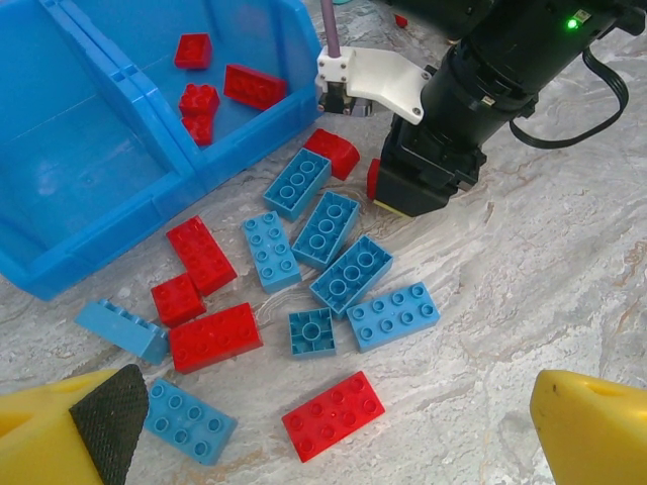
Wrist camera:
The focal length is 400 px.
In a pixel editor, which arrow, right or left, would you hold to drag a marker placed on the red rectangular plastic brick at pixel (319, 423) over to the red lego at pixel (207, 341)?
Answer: Left.
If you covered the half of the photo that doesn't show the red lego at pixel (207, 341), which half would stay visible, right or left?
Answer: Left.
